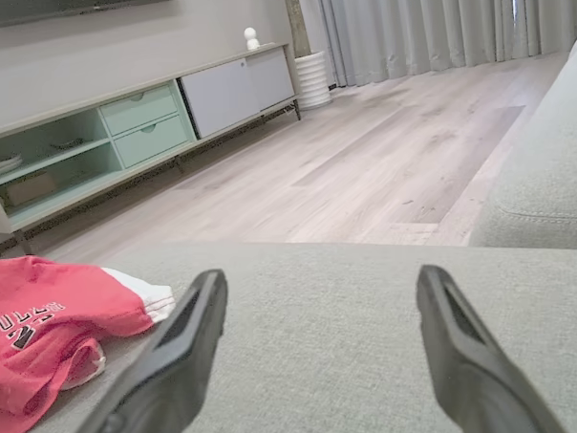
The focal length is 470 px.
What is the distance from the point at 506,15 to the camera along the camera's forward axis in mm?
3145

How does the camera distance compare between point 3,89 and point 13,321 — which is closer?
point 13,321

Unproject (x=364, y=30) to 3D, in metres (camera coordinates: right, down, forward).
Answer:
(0.596, -1.444, 3.723)

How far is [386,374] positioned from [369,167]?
1.649 metres

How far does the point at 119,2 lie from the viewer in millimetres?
2446

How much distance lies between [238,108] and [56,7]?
0.958 metres

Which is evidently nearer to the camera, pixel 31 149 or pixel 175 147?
pixel 31 149

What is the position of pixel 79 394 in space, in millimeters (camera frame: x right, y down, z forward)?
(-142, 121, 320)

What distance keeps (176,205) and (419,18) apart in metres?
2.448

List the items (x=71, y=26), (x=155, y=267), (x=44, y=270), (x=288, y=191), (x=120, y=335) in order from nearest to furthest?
(x=120, y=335)
(x=44, y=270)
(x=155, y=267)
(x=288, y=191)
(x=71, y=26)

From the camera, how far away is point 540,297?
285 mm

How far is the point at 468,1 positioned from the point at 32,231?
3031 mm

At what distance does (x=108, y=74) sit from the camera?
2.489m

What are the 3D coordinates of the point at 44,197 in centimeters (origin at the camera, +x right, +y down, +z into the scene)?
(-102.7, -7.8, 205.3)

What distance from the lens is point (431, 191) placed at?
146.7 cm

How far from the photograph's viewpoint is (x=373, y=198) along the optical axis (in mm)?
1537

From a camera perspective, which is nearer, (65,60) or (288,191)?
(288,191)

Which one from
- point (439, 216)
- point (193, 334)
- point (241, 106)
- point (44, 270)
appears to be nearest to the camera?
point (193, 334)

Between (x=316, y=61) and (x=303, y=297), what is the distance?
123.70 inches

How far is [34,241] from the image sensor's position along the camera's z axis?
84.23 inches

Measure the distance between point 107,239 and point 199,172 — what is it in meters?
0.738

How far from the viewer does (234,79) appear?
2.658 meters

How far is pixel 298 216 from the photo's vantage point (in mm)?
1563
